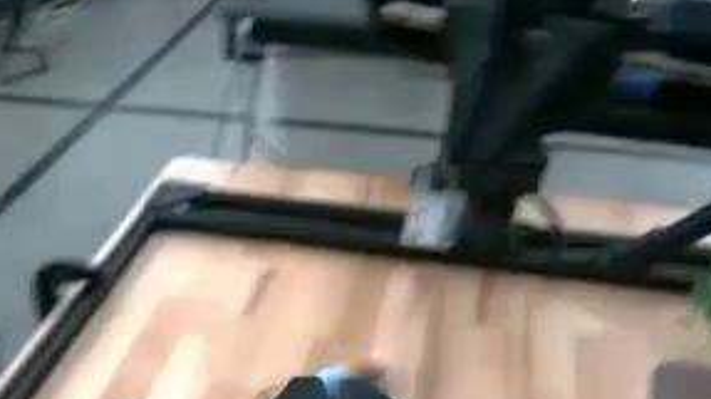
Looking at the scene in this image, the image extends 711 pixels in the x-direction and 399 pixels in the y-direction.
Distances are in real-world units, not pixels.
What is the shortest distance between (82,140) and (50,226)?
48.7 cm

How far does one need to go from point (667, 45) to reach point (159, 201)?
552 mm

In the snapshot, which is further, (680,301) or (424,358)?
(680,301)

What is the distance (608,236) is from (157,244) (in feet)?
1.373

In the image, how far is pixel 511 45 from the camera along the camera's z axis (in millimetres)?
340

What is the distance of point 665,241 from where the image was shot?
0.729 meters

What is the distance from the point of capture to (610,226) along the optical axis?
0.788 meters

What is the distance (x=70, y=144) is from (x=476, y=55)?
2.433 metres

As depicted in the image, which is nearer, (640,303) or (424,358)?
(424,358)

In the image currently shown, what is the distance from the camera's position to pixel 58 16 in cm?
347.7

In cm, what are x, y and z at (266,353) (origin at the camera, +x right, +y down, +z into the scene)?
(-7.3, 12.4, 63.7)

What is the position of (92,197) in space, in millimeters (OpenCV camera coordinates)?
(-779, -9, 2310)

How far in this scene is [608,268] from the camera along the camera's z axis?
0.728m

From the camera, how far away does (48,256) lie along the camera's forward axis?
6.803 ft

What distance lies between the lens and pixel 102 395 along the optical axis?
1.943ft

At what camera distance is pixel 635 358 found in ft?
2.117

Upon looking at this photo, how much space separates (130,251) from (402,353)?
27.9cm

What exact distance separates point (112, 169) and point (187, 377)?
6.353 ft

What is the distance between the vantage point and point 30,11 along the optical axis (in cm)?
351.4

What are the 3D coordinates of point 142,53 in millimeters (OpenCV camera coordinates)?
(-846, -575, 3148)
